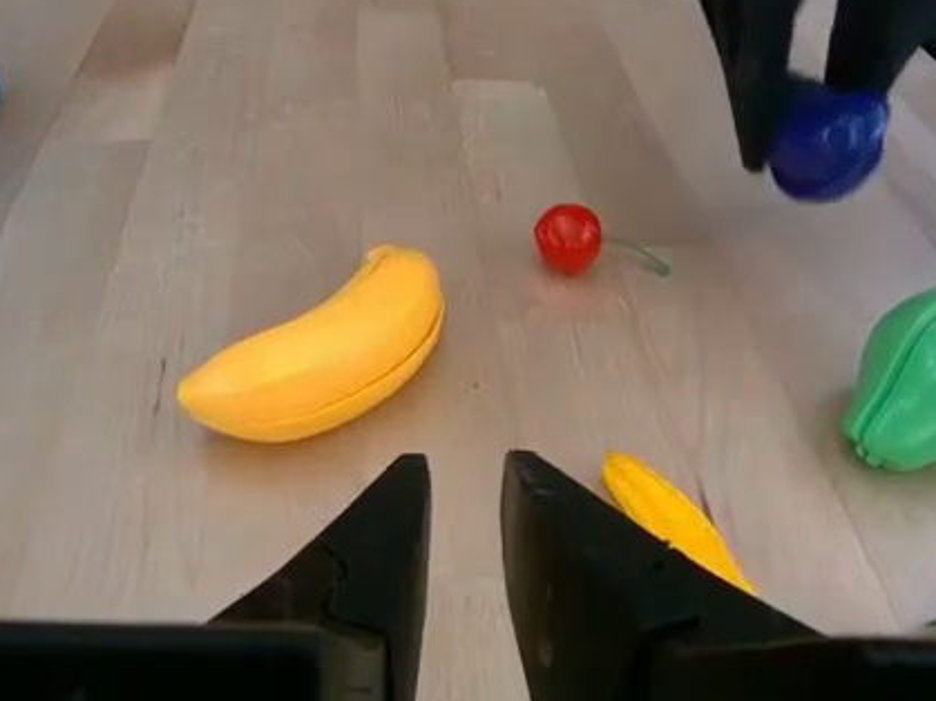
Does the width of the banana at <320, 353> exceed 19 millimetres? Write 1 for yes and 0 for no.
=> 1
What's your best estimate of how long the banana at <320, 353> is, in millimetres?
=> 82
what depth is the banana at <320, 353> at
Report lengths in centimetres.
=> 20
